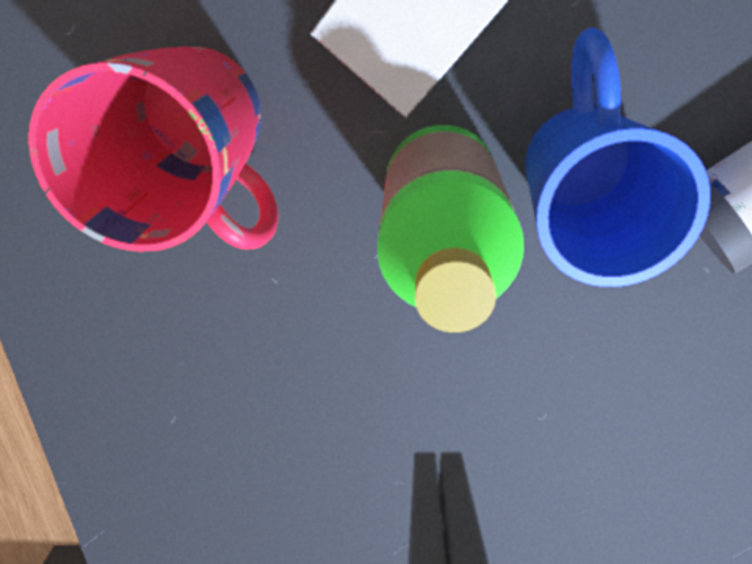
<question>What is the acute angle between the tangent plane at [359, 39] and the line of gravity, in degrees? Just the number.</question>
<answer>90</answer>
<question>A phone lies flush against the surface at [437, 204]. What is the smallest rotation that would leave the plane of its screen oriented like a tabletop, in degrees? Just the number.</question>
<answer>56</answer>
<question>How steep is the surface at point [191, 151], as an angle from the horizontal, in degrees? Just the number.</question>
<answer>0</answer>
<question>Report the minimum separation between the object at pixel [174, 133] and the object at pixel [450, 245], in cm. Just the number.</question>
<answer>5.4</answer>
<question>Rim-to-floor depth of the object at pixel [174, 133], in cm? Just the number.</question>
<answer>10.1</answer>
